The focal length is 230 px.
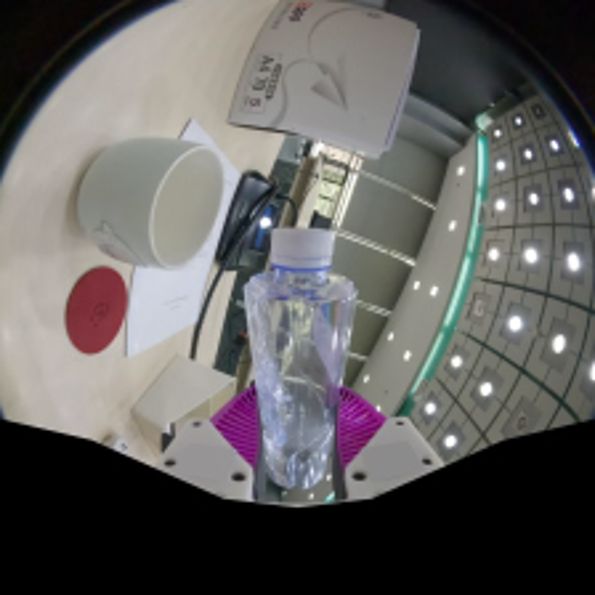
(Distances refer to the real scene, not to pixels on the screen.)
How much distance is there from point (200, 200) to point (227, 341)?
5.955ft

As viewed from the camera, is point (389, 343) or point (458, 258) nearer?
point (458, 258)

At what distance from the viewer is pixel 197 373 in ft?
1.170

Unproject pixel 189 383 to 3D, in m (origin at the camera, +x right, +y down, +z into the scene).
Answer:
(-0.179, 0.143, 0.331)

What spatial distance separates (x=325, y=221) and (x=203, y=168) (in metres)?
4.476

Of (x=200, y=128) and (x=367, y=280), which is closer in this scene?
(x=200, y=128)

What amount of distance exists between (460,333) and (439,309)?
2.545 ft

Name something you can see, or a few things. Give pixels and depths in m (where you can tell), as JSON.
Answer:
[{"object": "pale tabletop", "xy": [54, 147]}, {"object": "white screw cap", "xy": [304, 248]}, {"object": "white round ceramic cup", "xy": [150, 200], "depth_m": 0.087}, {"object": "flat red round disc", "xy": [99, 306]}]

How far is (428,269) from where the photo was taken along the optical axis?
3945 millimetres

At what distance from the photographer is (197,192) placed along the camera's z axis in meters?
0.153

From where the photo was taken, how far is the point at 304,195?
1494mm

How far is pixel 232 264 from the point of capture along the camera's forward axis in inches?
18.22

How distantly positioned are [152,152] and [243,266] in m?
0.414

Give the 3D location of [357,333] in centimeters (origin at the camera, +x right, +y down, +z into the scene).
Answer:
(140.2, 89.4, 542.6)

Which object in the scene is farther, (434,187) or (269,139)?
(434,187)

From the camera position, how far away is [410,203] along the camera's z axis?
432.7cm

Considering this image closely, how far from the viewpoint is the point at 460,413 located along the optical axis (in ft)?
5.956

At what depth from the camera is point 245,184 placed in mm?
391
